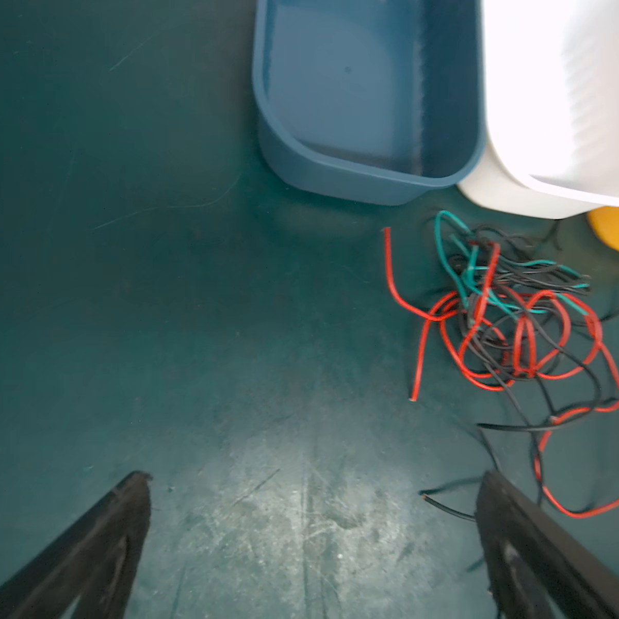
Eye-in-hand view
[request] Which side of the frame should the blue tub @ (367, 71) be slid toward to align with the gripper?
(1) left
(2) right
[reply] 1
[request] is the gripper left of the white plastic tub @ (570, 158)?
(1) No
(2) Yes
[reply] 2
